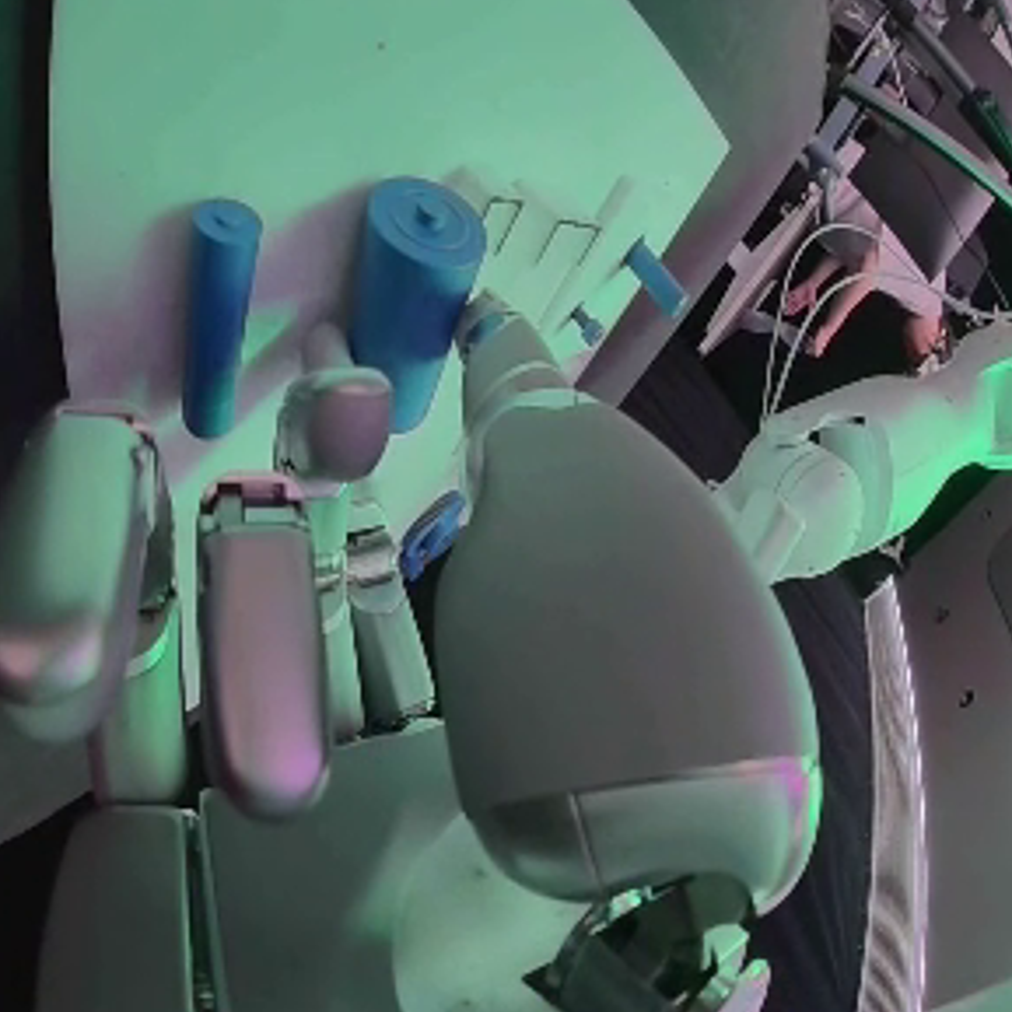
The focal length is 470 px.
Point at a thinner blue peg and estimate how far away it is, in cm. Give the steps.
Position in the image: (225, 309)
Opposite edges: (213, 440), (227, 202)
Apparent size = √((227 - 213)² + (440 - 202)²) = 238 px
True size ≈ 4.8 cm
Depth = focal length × true size / apparent size = 470 × 4.8 / 238 = 9.5 cm
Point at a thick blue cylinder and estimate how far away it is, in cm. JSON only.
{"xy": [407, 299], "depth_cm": 11.2}
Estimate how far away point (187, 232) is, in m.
0.086
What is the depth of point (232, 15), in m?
0.063
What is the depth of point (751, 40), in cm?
19.8
